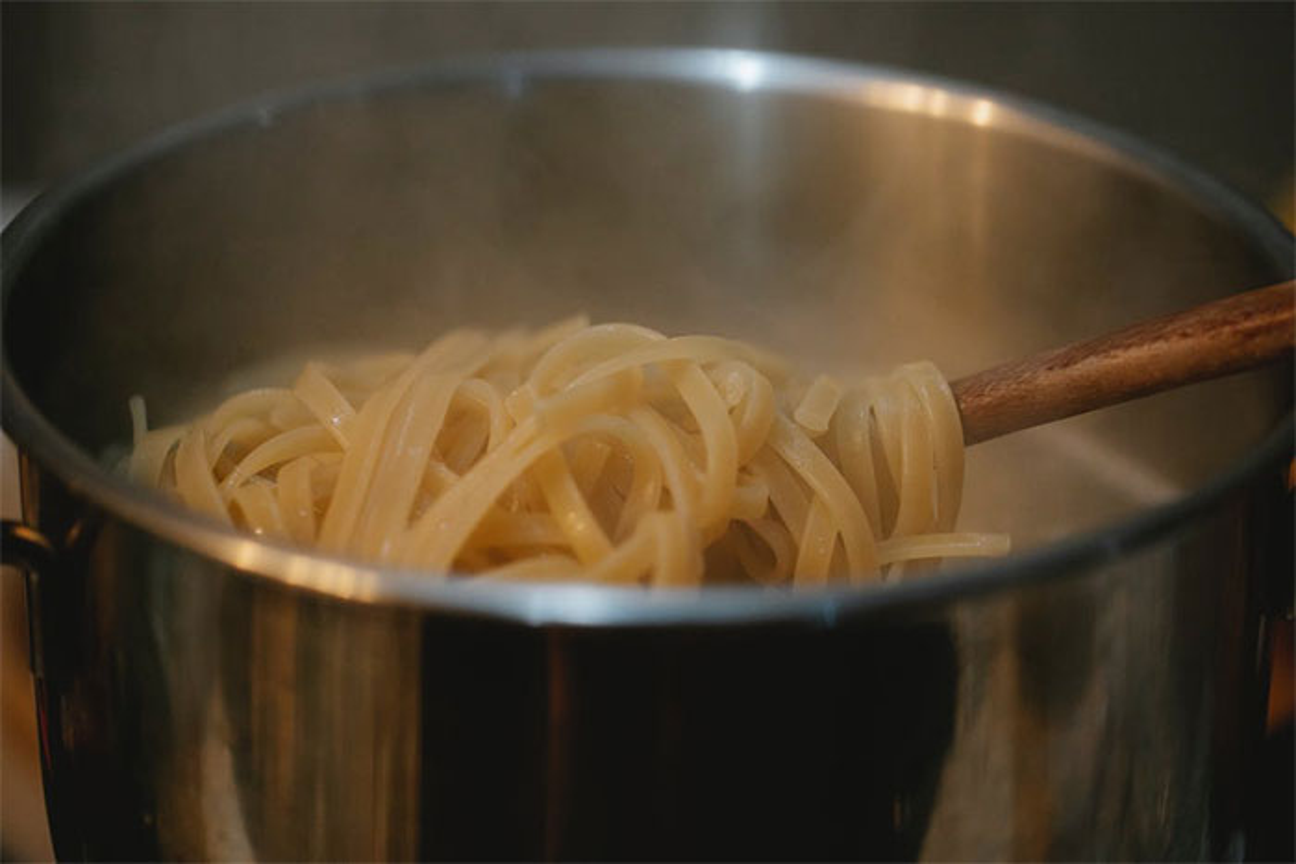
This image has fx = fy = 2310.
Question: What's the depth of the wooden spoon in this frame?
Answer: Seen from the camera, the wooden spoon lies at a depth of 39 centimetres.

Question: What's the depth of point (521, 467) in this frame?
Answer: Seen from the camera, point (521, 467) lies at a depth of 38 centimetres.

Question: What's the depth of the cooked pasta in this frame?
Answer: Seen from the camera, the cooked pasta lies at a depth of 40 centimetres.

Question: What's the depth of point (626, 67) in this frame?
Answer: Seen from the camera, point (626, 67) lies at a depth of 47 centimetres.

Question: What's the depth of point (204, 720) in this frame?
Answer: Seen from the camera, point (204, 720) lies at a depth of 33 centimetres.

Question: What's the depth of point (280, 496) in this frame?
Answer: Seen from the camera, point (280, 496) lies at a depth of 39 centimetres.

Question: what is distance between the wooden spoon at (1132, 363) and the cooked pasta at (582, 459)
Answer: A straight line from the wooden spoon at (1132, 363) to the cooked pasta at (582, 459) would be 9 centimetres long.

